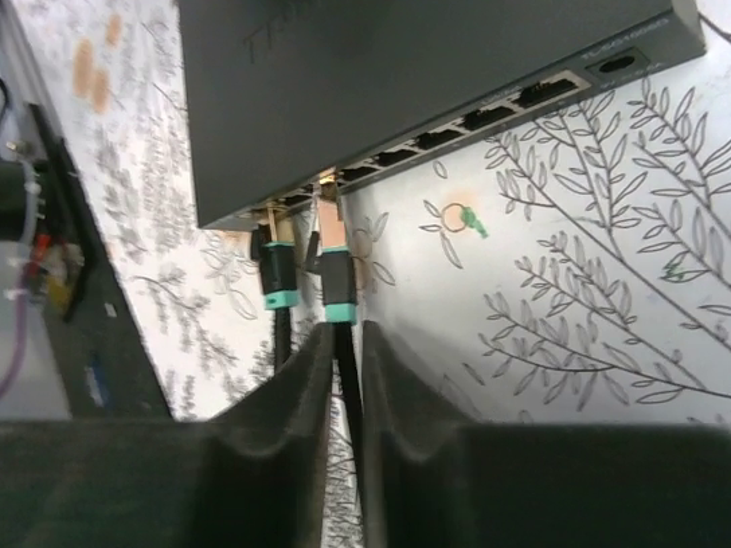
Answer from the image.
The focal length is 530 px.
**How much larger is the depth of the plug seen at 336,277 than that of the switch seen at 419,49 in millimetres? Return JSON.**
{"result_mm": 28}

**How much larger is the depth of the spot at 106,116 than that of the spot at 277,382 in millimetres? Return JSON.**
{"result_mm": 222}

**How much larger is the depth of the spot at 11,168 than that of the spot at 609,82 in millimetres? Return JSON.**
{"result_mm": 260}

**How much larger is the depth of the spot at 82,53 than that of the spot at 441,38 in millimetres? Return JSON.**
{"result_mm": 233}

**how far is the spot at 82,53 from the plug seen at 336,277 in real life
Measure in millimetres. Return JSON.**
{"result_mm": 313}

**Is the spot at 504,298 less than 60 millimeters out from the lens? Return JSON.**
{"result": false}

